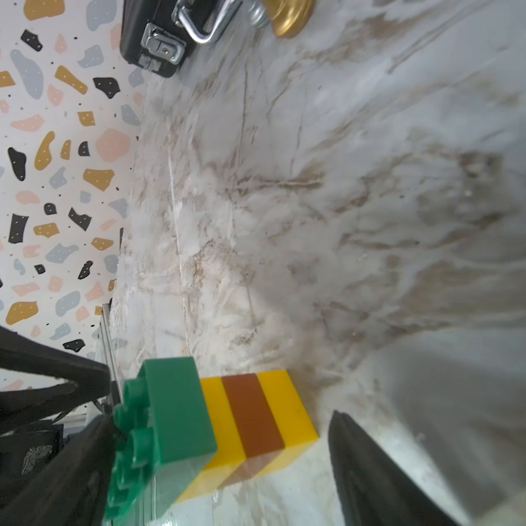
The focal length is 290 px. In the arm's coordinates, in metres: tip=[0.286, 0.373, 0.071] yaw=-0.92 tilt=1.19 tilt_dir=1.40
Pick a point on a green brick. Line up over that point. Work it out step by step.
Green brick: pixel (178, 410)
Spot straight below the gripper: (225, 429)
Gap right in the picture ≈ -0.007 m
Gap up in the picture ≈ 0.005 m
Picture right, in the arm's axes = (cos(yaw), sin(yaw)) = (cos(-0.92), sin(-0.92)) = (0.606, -0.796)
Picture up, in the arm's axes = (-sin(yaw), cos(yaw)) = (0.796, 0.606)
Move = gap right * picture right + gap up * picture up = -0.007 * (0.606, -0.796) + 0.005 * (0.796, 0.606) = (0.000, 0.009) m
Target = tip + move = (0.286, 0.373) + (0.000, 0.009) = (0.286, 0.382) m
Distance to move = sqrt(0.000^2 + 0.009^2) = 0.009 m
Lined up already (within 0.02 m)? 0.009 < 0.02, so yes
